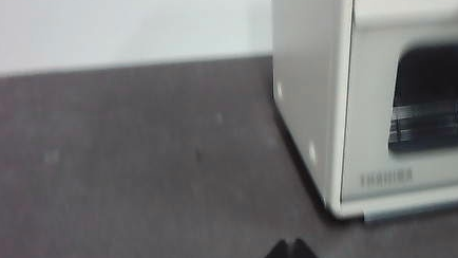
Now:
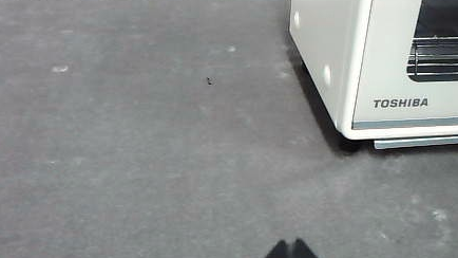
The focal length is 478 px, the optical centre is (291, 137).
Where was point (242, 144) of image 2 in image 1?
[235, 224]
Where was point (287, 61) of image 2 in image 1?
[274, 126]
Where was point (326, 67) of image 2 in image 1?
[311, 144]
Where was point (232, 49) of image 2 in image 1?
[219, 117]
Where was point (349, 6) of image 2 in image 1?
[327, 93]
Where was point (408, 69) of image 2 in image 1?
[390, 146]
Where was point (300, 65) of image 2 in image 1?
[286, 132]
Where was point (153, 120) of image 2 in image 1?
[146, 205]
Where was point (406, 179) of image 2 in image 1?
[398, 248]
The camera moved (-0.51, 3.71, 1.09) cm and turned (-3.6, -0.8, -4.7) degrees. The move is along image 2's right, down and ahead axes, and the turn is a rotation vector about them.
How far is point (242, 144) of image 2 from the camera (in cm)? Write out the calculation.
In image 1: (235, 224)
Lens distortion: small
Without the rotation = (235, 224) rotated by (3.6, 0.8, 4.7) degrees = (237, 189)
Disparity in y = 189 - 144 = 45 px
Pixels from centre = 189 - 137 = 52 px
Depth = (focal length × move down - pixels from centre × move ahead) / disparity = (478 × 3.71 - 52 × 1.09) / 45 = (1773.38 - 56.68) / 45 = 1716.7 / 45 = 38.1 cm
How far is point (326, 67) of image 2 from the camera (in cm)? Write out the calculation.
In image 1: (311, 144)
Lens distortion: small
Without the rotation = (311, 144) rotated by (3.6, 0.8, 4.7) degrees = (318, 116)
Disparity in y = 116 - 67 = 49 px
Pixels from centre = 116 - 137 = -21 px
Depth = (focal length × move down - pixels from centre × move ahead) / disparity = (478 × 3.71 - (-21) × 1.09) / 49 = (1773.38 - (-22.89)) / 49 = 1796.27 / 49 = 36.7 cm
